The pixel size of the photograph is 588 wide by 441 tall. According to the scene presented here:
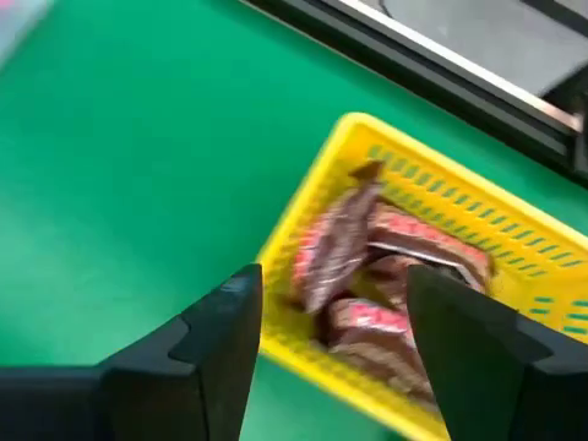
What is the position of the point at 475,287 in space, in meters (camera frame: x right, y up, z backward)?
(0.091, -0.033, -0.196)

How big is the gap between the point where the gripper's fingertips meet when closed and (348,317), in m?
0.088

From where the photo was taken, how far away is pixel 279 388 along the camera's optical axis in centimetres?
21.2

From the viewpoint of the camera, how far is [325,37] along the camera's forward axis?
0.828 feet

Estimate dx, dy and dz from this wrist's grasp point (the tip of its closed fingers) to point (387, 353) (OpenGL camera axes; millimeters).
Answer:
(31, -45, -79)

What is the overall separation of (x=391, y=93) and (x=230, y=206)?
4.87 inches

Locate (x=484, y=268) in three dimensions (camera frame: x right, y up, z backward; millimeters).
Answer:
(100, -25, -204)

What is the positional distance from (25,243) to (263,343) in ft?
0.504

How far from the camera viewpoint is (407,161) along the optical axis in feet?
0.628

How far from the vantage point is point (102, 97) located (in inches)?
9.58

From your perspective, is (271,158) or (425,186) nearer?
(425,186)

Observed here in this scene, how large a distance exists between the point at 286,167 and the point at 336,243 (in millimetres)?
70

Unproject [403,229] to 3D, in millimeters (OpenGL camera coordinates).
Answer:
(57, -5, -207)

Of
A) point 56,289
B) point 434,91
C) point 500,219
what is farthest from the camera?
point 434,91

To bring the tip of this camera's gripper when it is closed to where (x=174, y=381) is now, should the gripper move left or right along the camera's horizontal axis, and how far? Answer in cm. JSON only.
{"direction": "left", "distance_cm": 2.9}

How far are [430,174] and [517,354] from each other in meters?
0.141

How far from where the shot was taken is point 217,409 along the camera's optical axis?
6.6 cm

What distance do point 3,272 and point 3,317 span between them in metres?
0.024

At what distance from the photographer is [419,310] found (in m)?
0.098

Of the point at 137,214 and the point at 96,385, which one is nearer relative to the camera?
the point at 96,385

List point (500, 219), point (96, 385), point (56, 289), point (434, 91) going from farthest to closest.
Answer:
1. point (434, 91)
2. point (56, 289)
3. point (500, 219)
4. point (96, 385)

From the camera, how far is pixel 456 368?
80 millimetres

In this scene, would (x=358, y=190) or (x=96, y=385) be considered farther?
(x=358, y=190)

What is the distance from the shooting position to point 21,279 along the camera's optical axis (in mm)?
220

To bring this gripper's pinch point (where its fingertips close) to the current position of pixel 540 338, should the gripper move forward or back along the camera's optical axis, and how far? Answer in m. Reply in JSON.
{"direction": "back", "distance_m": 0.044}

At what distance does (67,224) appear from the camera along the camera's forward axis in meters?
0.227
